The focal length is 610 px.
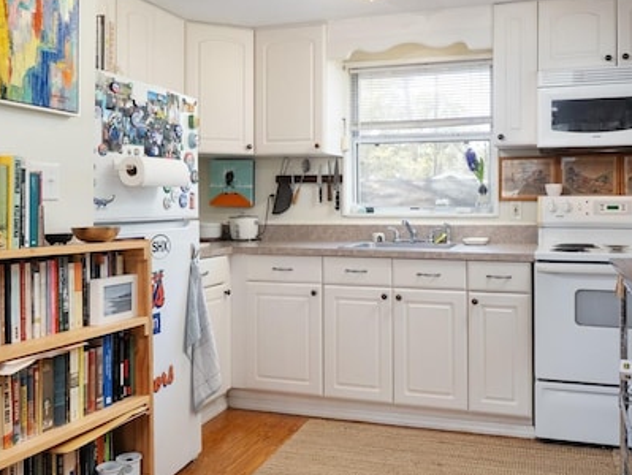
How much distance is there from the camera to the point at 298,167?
158 inches

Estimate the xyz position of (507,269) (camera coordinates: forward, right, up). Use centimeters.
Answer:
(298, 94, -16)

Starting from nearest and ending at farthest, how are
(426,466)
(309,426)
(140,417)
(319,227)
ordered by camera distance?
1. (140,417)
2. (426,466)
3. (309,426)
4. (319,227)

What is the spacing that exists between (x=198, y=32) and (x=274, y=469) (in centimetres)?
244

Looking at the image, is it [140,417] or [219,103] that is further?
[219,103]

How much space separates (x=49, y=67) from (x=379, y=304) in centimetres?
195

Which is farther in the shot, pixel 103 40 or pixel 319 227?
pixel 319 227

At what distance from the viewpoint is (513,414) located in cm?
302

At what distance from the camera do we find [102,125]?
7.15 feet

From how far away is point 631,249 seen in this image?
10.00 feet

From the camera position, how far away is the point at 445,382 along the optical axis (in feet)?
10.2

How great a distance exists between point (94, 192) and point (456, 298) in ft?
5.92

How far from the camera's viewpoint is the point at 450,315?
309 cm

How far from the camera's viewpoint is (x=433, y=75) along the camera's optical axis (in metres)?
3.78

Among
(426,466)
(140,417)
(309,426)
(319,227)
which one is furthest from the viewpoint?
(319,227)

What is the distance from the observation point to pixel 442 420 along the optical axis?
3.19m

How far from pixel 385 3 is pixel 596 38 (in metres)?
1.12

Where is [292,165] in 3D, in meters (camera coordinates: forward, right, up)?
(4.02, -0.15, 0.48)

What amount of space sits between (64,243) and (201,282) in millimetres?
997

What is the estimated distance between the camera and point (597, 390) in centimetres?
284

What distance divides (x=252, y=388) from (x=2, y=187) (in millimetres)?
2202

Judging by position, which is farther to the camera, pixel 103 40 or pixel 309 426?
pixel 309 426

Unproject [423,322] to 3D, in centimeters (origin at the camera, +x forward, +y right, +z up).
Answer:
(314, 55, -43)
